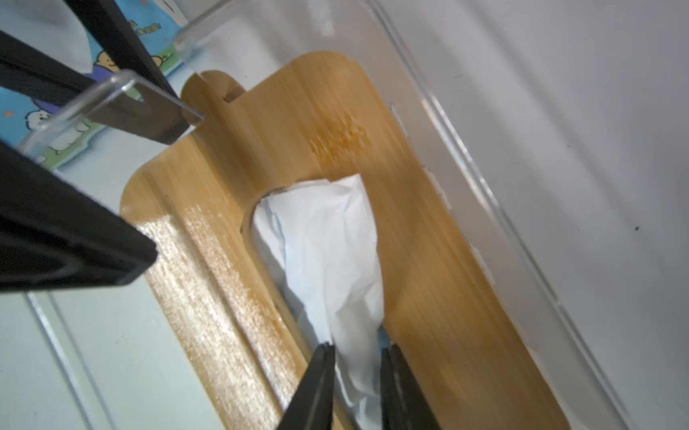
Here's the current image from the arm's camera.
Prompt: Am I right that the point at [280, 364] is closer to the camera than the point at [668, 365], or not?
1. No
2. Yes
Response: 2. Yes

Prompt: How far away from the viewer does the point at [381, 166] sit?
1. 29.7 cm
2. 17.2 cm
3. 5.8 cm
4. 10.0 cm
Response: 4. 10.0 cm

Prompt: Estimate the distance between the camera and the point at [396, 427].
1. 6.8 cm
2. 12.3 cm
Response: 1. 6.8 cm

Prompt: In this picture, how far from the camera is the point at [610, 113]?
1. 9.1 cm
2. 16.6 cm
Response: 2. 16.6 cm

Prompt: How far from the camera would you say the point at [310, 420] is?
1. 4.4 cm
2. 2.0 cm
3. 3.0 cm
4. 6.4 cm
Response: 4. 6.4 cm

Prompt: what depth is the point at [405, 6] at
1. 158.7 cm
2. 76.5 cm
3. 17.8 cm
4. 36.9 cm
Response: 3. 17.8 cm

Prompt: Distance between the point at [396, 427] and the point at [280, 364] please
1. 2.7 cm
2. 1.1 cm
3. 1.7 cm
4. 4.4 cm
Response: 4. 4.4 cm

